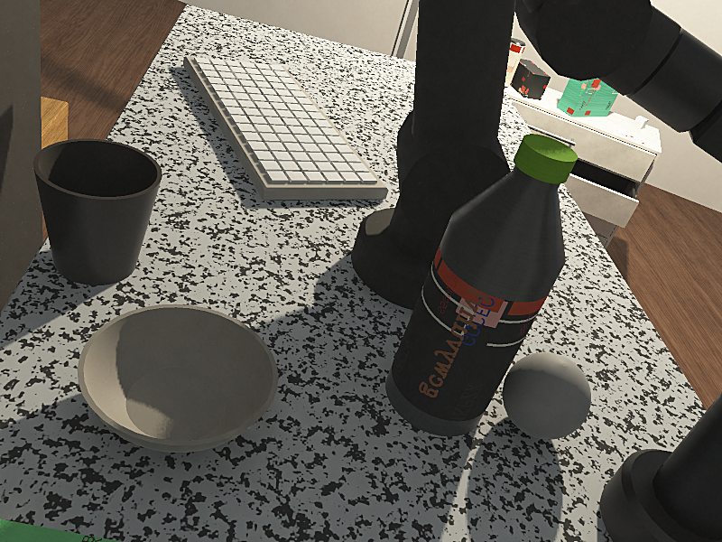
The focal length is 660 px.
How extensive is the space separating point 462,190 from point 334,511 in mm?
234

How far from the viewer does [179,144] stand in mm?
639

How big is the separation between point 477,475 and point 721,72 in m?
0.346

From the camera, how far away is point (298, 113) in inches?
28.84

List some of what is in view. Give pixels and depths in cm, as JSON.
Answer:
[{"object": "ball", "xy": [546, 396], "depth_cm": 41.0}, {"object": "bowl", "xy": [177, 377], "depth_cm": 39.8}, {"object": "cup", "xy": [96, 223], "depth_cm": 41.1}, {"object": "keyboard", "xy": [281, 134], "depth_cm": 67.8}]

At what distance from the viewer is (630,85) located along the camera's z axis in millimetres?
506

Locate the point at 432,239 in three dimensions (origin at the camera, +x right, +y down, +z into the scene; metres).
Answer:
(0.053, -0.023, 0.491)

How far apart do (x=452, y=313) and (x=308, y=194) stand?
27.5 centimetres

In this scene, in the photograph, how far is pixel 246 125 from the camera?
67.4cm

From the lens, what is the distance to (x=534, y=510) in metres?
0.394

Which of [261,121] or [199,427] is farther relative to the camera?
[261,121]

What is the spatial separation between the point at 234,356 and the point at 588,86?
174.1 centimetres

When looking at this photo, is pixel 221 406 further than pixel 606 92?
No

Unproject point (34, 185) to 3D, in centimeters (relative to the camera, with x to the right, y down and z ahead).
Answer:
(-55.8, -14.6, 112.9)

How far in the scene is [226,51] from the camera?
0.876 meters

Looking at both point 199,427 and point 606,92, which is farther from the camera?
point 606,92

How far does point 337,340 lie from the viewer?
0.470 m

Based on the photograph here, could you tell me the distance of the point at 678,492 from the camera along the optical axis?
365 mm
